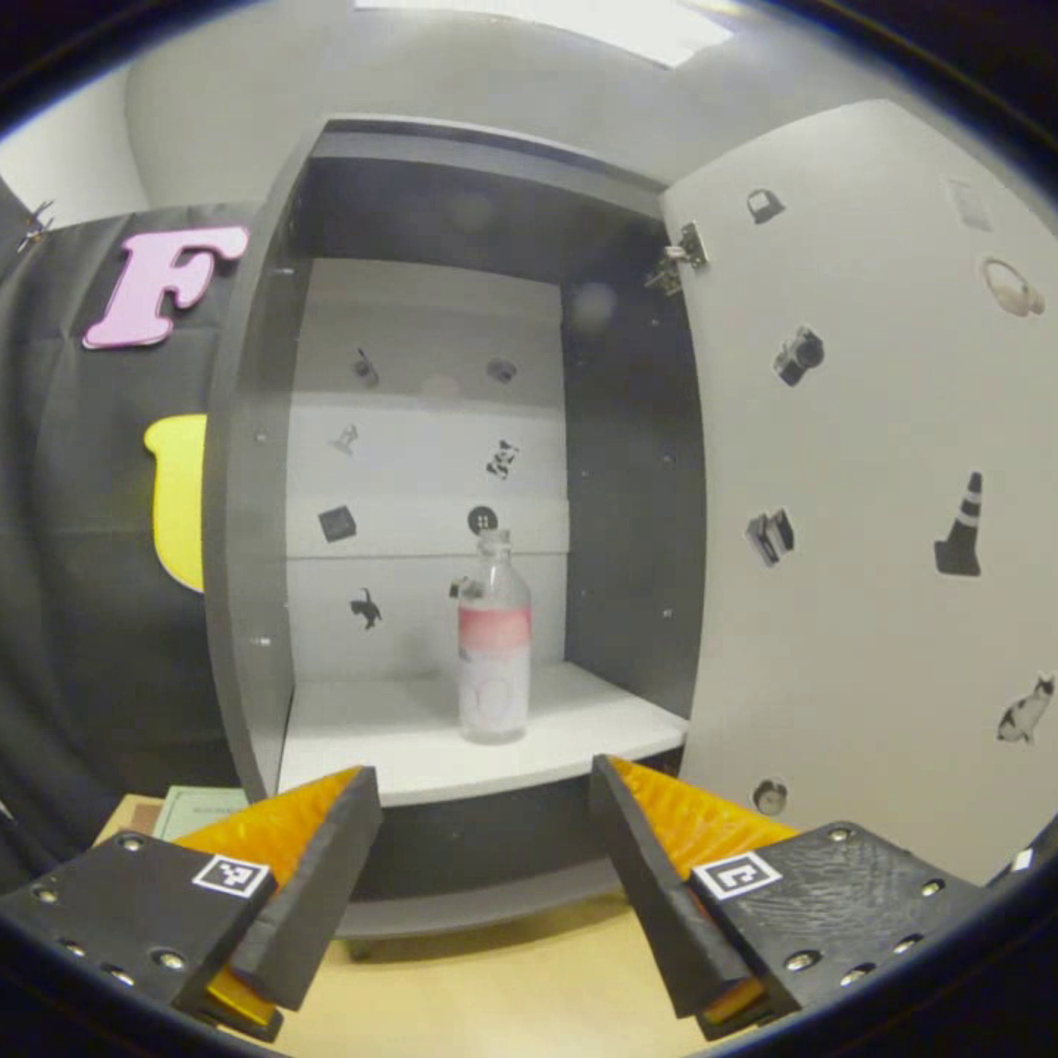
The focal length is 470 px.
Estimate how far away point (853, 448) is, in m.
0.224
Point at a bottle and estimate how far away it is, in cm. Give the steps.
Location: (491, 600)
Edges: (459, 636), (531, 635)
Size in pixels = √((531 - 459)² + (636 - 635)²) = 72 px
Actual size ≈ 5.9 cm
Depth = focal length × actual size / size in pixels = 470 × 5.9 / 72 = 38.5 cm
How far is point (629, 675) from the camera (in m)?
0.485
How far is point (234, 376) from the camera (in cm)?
22.0
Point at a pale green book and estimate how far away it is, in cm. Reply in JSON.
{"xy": [197, 805], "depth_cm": 45.8}
